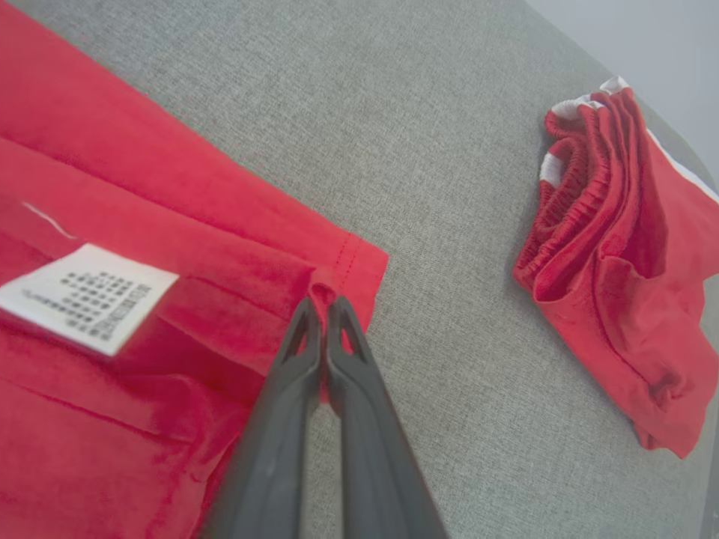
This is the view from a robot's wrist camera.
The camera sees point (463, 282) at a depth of 18 centimeters.
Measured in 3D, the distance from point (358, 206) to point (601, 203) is 11 centimeters.
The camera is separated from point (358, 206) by 17 centimeters.
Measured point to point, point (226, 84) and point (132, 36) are 4 centimeters apart.
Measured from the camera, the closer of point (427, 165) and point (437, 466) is point (437, 466).
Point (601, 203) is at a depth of 17 centimeters.
